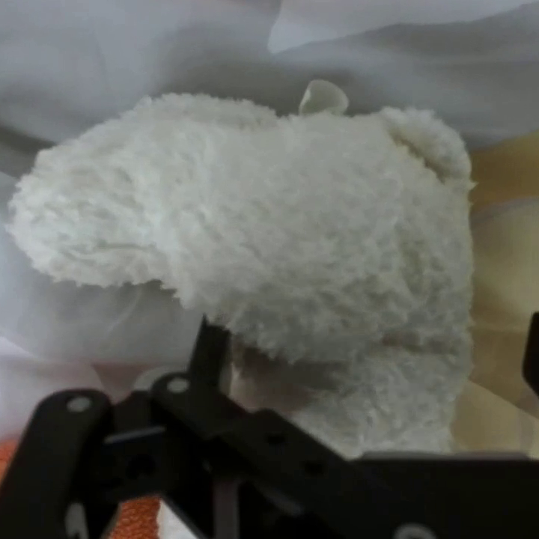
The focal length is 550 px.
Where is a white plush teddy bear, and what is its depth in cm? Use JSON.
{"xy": [290, 215], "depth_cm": 11.7}
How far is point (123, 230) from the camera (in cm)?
12.7
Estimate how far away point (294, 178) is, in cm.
12.0
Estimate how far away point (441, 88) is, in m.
0.166
